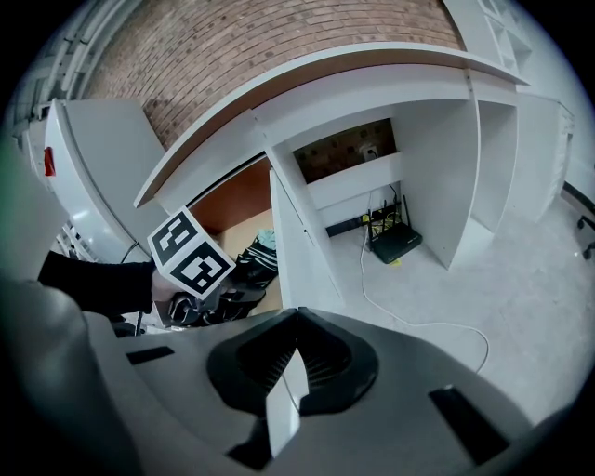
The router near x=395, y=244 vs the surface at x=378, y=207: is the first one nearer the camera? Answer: Yes
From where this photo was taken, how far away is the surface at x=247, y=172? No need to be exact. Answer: 25 cm from the camera.
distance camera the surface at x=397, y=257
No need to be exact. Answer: It's 61 cm away.
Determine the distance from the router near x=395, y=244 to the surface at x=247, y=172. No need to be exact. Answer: 73 cm
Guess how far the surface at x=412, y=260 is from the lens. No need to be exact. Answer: Roughly 57 cm.
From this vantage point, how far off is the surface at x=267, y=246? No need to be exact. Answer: Its depth is about 23 cm.
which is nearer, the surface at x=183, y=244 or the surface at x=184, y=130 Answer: The surface at x=183, y=244, it seems.
